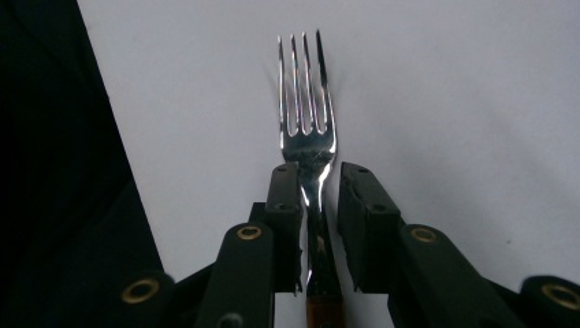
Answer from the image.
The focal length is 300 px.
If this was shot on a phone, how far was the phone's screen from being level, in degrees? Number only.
20
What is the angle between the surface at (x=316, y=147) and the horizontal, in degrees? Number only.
6
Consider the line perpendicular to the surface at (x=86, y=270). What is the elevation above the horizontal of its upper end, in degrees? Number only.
87
